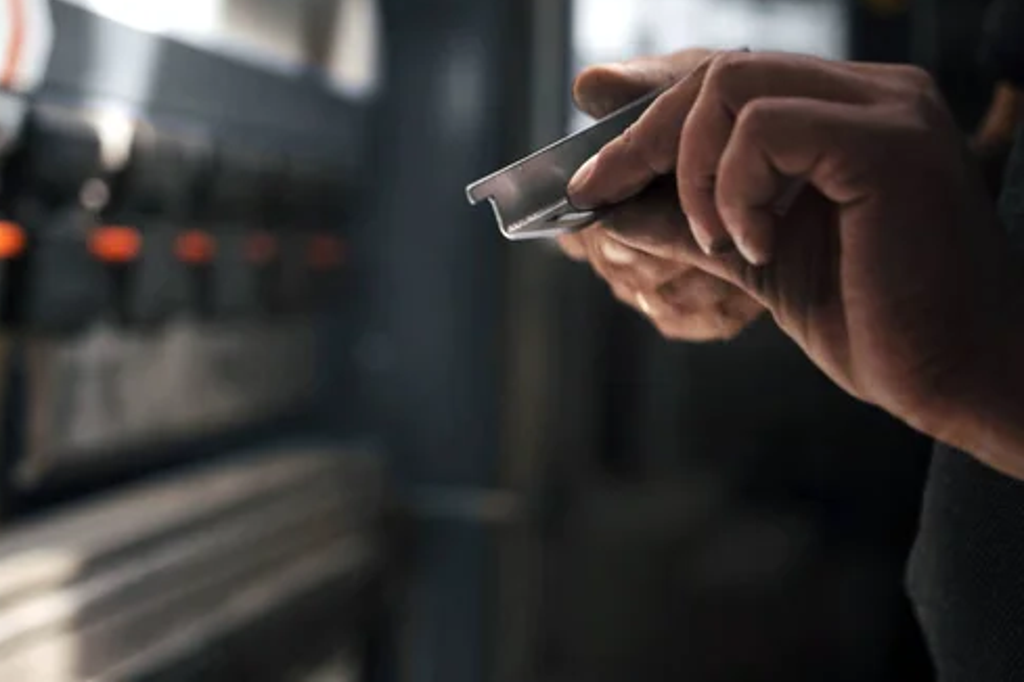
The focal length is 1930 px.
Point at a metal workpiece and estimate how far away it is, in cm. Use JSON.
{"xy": [549, 180], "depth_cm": 50.5}
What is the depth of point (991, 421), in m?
0.461
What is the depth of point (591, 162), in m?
0.491
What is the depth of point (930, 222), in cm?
45.7
